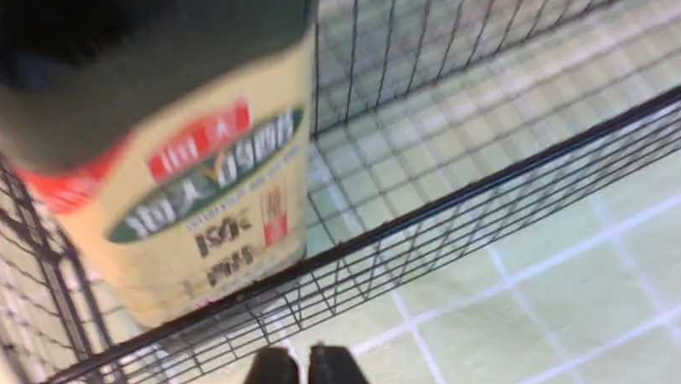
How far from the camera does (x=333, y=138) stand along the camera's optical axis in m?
0.35

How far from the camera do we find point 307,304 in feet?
1.04

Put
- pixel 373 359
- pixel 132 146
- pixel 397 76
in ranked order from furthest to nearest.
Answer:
pixel 397 76 > pixel 373 359 > pixel 132 146

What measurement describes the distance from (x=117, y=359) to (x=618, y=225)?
0.23m

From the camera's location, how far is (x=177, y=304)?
21.1cm

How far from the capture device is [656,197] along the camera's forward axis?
0.34 metres

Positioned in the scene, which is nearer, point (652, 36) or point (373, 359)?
point (373, 359)

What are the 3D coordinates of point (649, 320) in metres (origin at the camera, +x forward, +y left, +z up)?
(0.321, -0.125, -0.053)

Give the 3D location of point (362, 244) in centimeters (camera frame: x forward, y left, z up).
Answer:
(20.4, -0.6, -1.4)

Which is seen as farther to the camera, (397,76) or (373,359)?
(397,76)

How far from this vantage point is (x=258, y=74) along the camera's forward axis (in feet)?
0.44

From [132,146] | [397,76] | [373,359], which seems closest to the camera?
[132,146]

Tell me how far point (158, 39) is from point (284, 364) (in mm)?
51

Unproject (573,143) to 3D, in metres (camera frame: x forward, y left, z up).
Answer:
(0.217, -0.064, 0.013)

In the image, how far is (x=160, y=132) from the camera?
134 mm

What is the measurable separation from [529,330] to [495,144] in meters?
0.08

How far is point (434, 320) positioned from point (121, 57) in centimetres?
23.0

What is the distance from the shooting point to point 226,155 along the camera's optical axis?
15.1 cm

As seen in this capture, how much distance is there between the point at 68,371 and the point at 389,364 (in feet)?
0.50

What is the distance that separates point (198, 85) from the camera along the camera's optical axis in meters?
0.13

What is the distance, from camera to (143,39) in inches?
4.41

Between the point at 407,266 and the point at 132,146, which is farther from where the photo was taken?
the point at 407,266

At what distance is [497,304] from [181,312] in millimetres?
152
